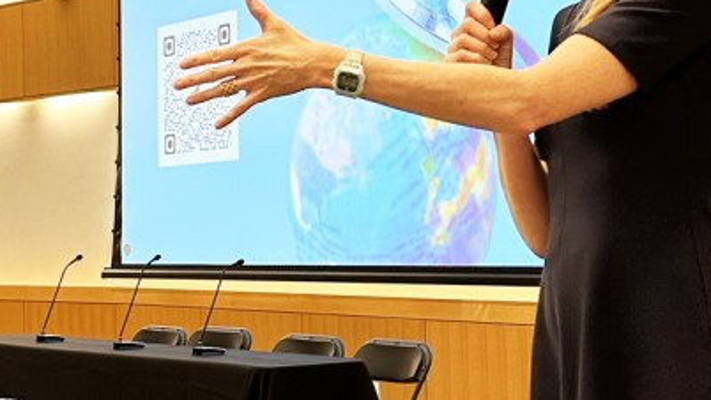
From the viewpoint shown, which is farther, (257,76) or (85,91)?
(85,91)

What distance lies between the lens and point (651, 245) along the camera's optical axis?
143cm

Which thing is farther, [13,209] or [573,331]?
[13,209]

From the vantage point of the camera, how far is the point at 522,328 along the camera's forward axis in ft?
18.5

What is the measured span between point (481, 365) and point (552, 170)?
14.0 feet

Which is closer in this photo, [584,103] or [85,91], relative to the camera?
[584,103]

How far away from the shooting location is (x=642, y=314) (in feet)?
4.66

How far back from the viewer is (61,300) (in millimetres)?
8016

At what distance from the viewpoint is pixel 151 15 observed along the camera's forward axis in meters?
7.52

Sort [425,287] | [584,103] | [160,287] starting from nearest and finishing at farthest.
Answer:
[584,103], [425,287], [160,287]

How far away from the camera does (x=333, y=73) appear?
1.40 meters

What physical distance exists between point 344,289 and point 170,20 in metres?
1.88

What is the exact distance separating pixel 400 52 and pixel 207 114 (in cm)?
139

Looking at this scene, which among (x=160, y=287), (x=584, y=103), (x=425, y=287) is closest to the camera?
(x=584, y=103)

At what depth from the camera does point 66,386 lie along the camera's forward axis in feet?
15.9

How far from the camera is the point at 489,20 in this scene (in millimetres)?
1586

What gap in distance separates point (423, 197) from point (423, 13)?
2.60 ft

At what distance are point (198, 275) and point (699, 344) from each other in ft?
19.0

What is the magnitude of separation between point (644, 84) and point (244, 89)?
40 cm

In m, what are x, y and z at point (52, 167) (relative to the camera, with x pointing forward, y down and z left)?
(8.61, -0.21, 1.91)

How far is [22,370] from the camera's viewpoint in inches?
200

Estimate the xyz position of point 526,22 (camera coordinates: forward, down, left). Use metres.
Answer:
(5.64, -0.71, -0.67)

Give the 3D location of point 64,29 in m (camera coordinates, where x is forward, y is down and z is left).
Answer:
(8.28, -1.04, 1.76)
